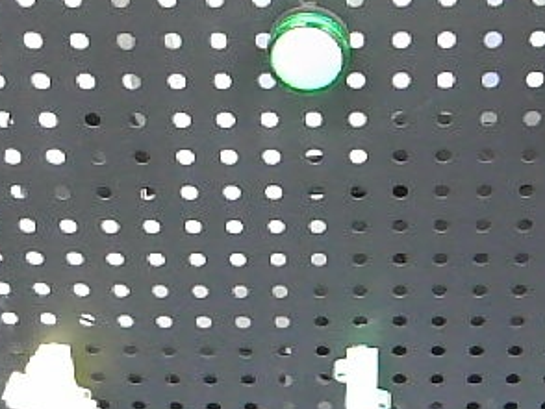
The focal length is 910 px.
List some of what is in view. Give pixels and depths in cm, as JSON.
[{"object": "green illuminated round button", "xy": [308, 49], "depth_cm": 30.2}, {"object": "black perforated pegboard panel", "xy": [240, 74], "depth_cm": 32.1}]
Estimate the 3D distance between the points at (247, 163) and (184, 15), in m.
0.062
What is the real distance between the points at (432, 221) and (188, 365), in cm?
12.5
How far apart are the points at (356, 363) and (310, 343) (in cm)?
2.1
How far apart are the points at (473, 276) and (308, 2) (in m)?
0.131
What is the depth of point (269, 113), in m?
0.328
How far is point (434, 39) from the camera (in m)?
0.316
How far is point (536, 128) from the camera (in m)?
0.330
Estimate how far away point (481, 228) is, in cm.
34.9
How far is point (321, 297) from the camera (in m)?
0.365
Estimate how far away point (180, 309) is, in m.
0.369
